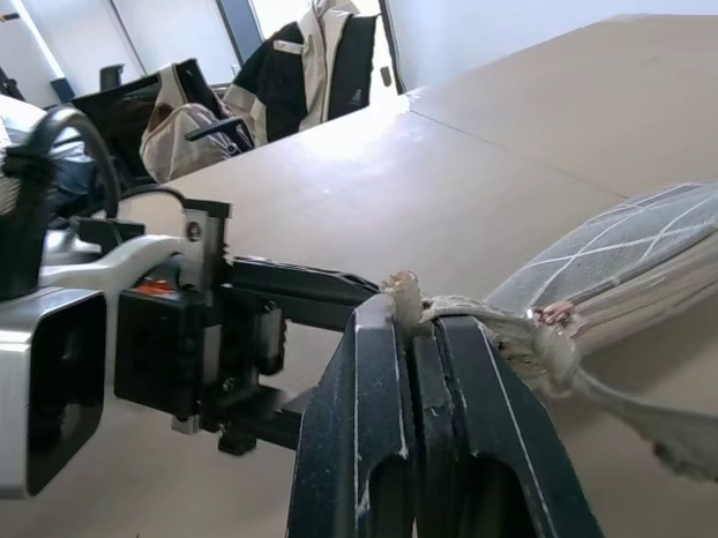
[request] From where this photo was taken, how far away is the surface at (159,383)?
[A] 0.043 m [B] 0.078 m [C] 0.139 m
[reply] C
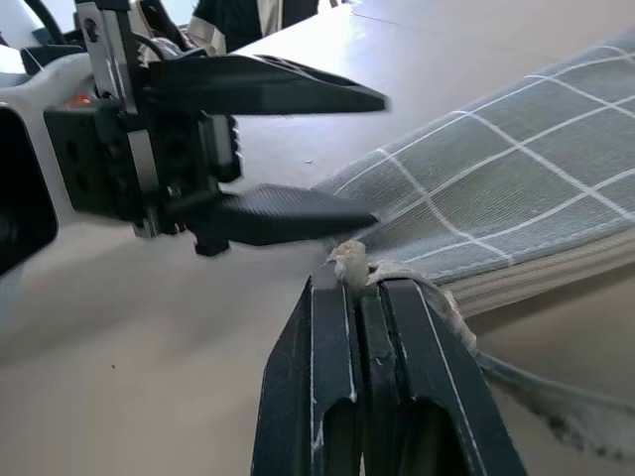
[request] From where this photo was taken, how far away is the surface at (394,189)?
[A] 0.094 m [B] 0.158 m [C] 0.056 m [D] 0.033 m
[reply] B
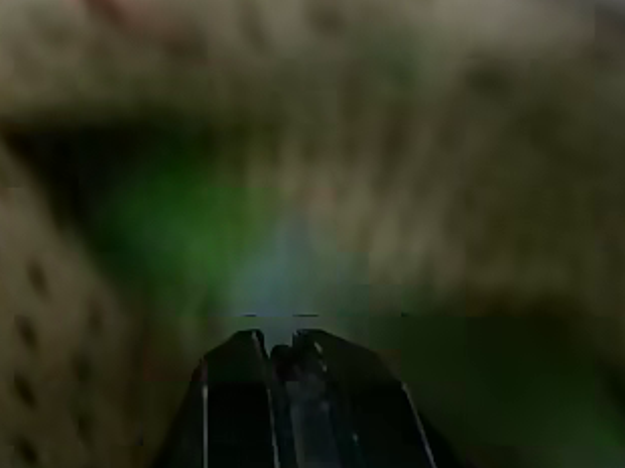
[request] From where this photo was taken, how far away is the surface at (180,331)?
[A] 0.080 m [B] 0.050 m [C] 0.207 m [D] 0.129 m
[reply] D
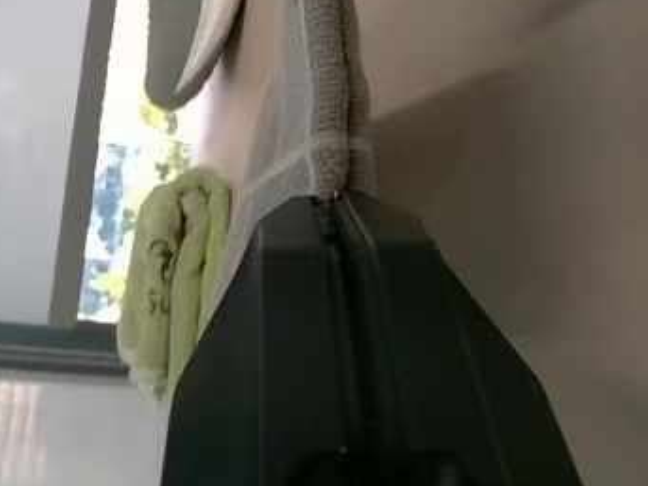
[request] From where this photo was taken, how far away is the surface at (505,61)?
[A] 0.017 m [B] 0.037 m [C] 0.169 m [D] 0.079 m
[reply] C
